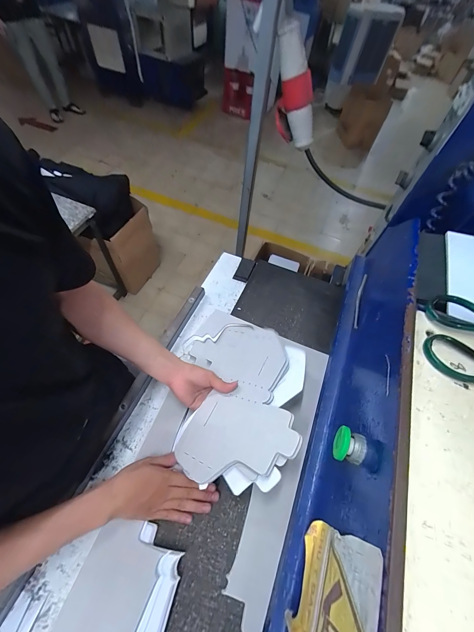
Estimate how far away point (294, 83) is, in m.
0.58
